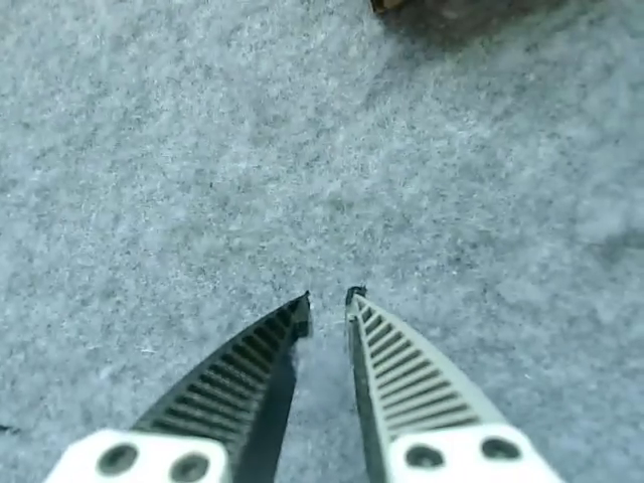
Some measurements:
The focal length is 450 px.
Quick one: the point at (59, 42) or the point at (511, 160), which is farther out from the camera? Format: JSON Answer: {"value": "point at (59, 42)"}
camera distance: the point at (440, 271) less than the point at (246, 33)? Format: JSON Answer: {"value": true}
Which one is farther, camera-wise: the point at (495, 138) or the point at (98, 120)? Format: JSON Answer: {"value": "point at (98, 120)"}
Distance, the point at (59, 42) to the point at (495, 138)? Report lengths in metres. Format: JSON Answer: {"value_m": 0.187}
